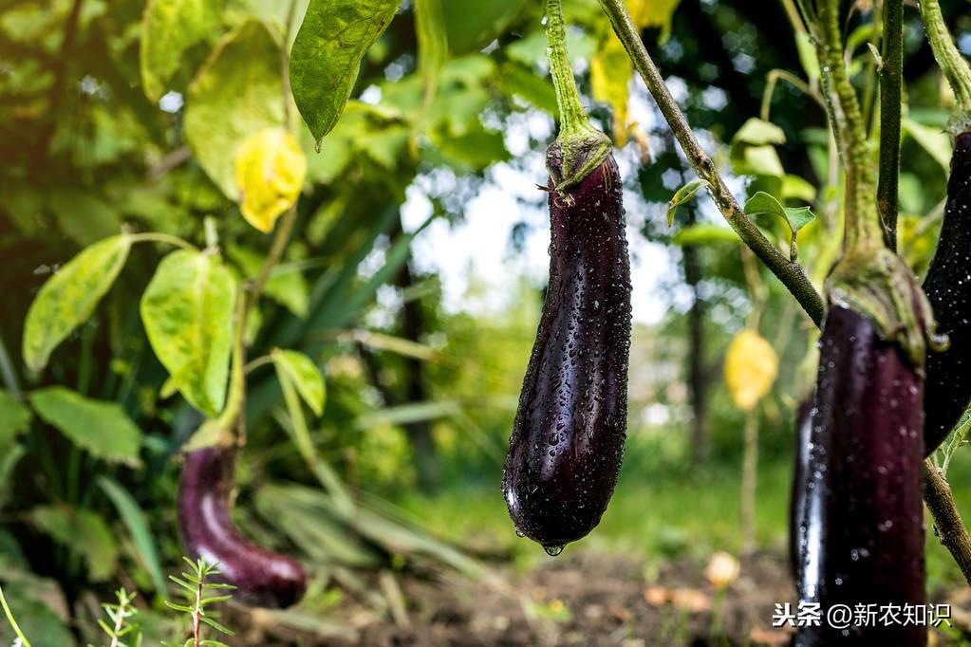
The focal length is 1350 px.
depth of the green calyx located at (886, 299)	55.3 cm
camera-to-eggplant located at (575, 367) distance	61.7 cm
range the eggplant located at (575, 367) to the green calyx located at (886, 299)	14.2 cm
